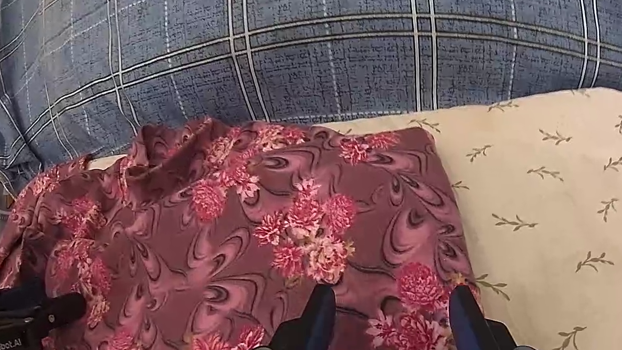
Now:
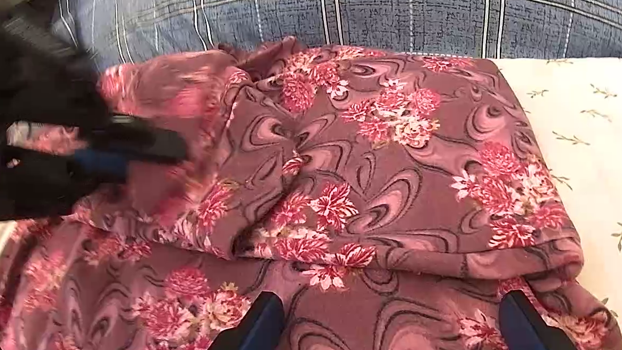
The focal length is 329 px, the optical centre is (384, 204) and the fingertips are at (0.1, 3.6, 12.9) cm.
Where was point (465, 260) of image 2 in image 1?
out of view
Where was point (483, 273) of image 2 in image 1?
out of view
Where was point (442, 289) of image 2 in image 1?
out of view
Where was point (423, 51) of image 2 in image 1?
[351, 112]
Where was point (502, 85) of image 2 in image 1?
[430, 166]
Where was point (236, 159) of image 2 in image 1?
[154, 297]
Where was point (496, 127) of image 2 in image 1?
[418, 241]
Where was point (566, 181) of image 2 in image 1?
[503, 289]
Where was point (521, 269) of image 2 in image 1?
out of view
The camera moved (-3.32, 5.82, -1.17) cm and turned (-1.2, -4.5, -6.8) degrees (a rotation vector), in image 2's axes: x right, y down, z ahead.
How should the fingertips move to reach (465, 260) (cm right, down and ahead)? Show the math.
Match in image 1: out of view, so can't triangulate
Estimated depth ≈ 12.1 cm
Right of the camera = (x − centre x) × depth ÷ focal length = (465 − 384) × 12.1 ÷ 329 = 3.0 cm
Down from the camera = (y − centre y) × depth ÷ focal length = (260 − 204) × 12.1 ÷ 329 = 2.1 cm
Offset = (right, down, depth) − fingertips = (3.0, 2.1, 12.1) − (0.1, 3.6, 12.9) = (2.9, -1.5, -0.8) cm
Would the fingertips close on that exact spot? maybe
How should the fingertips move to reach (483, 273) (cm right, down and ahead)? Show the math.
Match in image 1: out of view, so can't triangulate
Estimated depth ≈ 11.8 cm
Right of the camera ≈ 3.7 cm
Down from the camera ≈ 2.6 cm
Offset = (right, down, depth) − fingertips = (3.7, 2.6, 11.8) − (0.1, 3.6, 12.9) = (3.6, -1.0, -1.1) cm
Would the fingertips close on that exact spot? maybe
